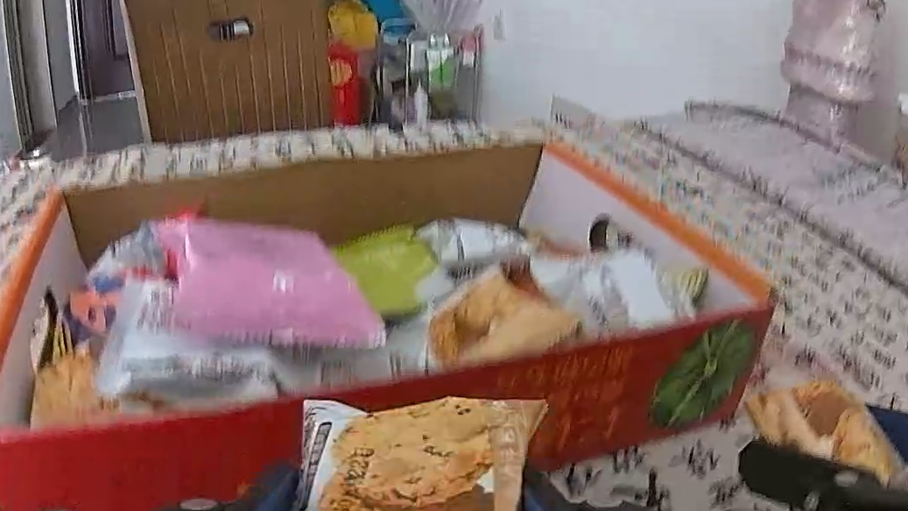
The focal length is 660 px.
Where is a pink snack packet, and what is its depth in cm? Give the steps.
Position in the image: (248, 284)
Edges: (169, 273), (363, 297)
Size in pixels = √((363 - 169)² + (297 - 273)²) = 195 px
Physical size ≈ 7.0 cm
Depth = focal length × physical size / size in pixels = 660 × 7.0 / 195 = 23.7 cm
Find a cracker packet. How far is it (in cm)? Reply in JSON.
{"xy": [408, 497], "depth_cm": 13.1}
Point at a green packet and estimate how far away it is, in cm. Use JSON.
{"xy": [389, 264], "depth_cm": 36.7}
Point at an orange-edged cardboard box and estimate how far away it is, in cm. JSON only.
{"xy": [613, 394], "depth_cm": 24.4}
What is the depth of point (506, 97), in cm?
188.9
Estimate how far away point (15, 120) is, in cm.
285.7
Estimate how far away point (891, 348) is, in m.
0.34
